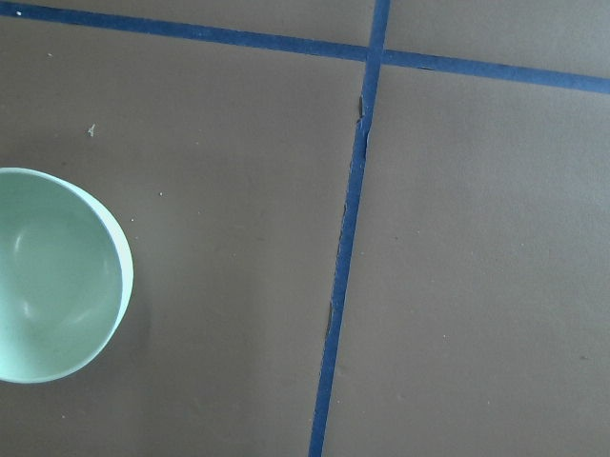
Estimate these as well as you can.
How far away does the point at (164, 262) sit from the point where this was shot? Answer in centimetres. That's 32.2 cm.
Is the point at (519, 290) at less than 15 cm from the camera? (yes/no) No
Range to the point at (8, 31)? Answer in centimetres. I'd estimate 30.7 cm.
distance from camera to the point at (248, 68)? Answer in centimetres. It's 30.4 cm away.
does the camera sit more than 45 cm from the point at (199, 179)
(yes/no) No
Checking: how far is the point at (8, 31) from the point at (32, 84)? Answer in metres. The distance is about 0.039 m.
